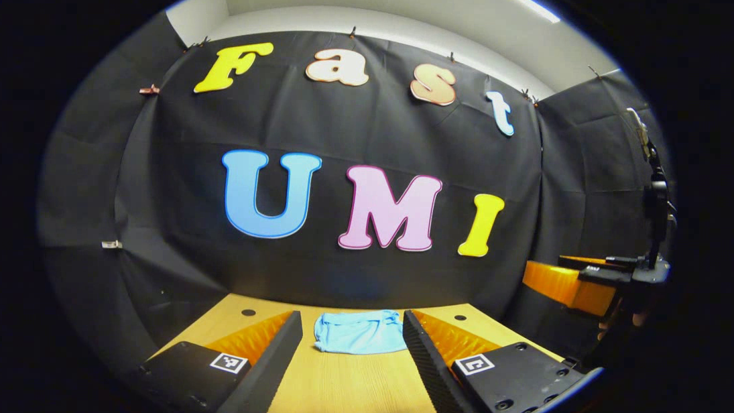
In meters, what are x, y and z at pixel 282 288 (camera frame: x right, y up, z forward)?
(-0.325, -0.357, 0.737)

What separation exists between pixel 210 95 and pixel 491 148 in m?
1.199

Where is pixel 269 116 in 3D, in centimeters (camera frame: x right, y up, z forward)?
(-33.5, 35.8, 64.1)

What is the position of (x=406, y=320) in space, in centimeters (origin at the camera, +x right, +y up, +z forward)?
(2.9, -9.0, 13.2)

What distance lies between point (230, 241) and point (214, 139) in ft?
1.388

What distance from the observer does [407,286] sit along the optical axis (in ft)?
2.658

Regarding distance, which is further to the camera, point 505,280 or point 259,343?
point 505,280

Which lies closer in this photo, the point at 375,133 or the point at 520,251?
the point at 375,133

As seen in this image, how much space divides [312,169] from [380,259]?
0.424 m

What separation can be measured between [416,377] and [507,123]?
3.891 ft

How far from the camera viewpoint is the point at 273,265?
27.39 inches

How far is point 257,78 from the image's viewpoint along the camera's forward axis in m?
0.621

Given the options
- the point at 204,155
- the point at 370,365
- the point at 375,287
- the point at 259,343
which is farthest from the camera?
the point at 375,287

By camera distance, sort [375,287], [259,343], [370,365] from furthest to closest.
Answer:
[375,287], [370,365], [259,343]

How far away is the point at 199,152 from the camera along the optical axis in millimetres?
585

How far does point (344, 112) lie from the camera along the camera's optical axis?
698 mm

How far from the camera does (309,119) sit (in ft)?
2.207

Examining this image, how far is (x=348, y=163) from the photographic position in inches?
27.80

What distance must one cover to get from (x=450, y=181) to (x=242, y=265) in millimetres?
856

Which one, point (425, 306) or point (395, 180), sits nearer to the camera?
point (395, 180)

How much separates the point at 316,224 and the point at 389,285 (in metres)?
0.394

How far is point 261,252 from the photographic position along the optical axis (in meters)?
0.672

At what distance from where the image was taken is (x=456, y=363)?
0.062 meters
